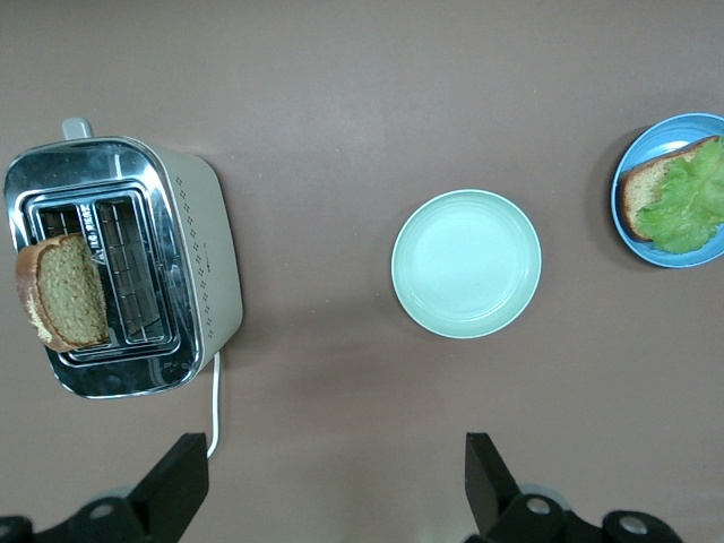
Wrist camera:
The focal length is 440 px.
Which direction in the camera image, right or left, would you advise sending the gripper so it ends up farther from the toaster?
Right
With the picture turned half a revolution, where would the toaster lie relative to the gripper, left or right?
Right
